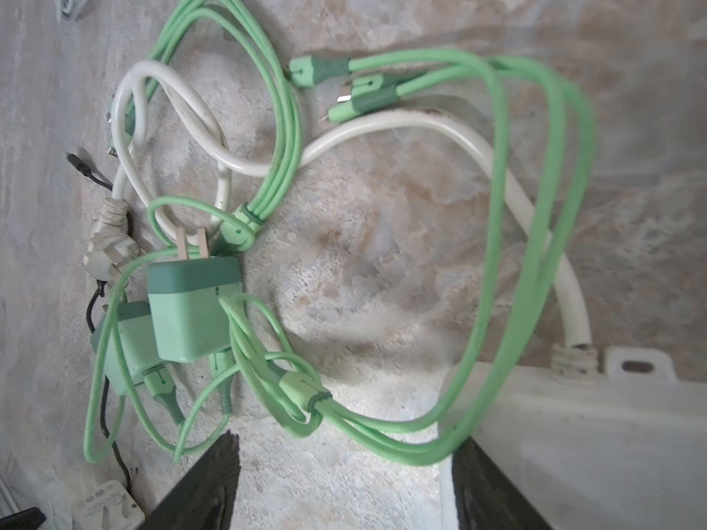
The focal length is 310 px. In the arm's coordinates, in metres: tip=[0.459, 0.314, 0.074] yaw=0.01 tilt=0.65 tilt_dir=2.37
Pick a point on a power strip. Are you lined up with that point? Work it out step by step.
Power strip: pixel (109, 510)
Going straight down, the gripper lands at: (392, 393)
Gap right in the picture ≈ -0.221 m
Gap up in the picture ≈ -0.119 m
Picture right, in the arm's axes = (cos(yaw), sin(yaw)) = (cos(0.01), sin(0.01)) = (1.000, 0.010)
Picture up, in the arm's axes = (-sin(yaw), cos(yaw)) = (-0.010, 1.000)
Move = gap right × picture right + gap up × picture up = -0.221 × (1.000, 0.010) + (-0.119) × (-0.010, 1.000) = (-0.220, -0.121) m
Goal = tip + move = (0.459, 0.314) + (-0.220, -0.121) = (0.239, 0.193) m
Distance to move = √((-0.220)² + (-0.121)²) = 0.251 m
Lined up (within 0.02 m)? 0.251 ≥ 0.02, so no
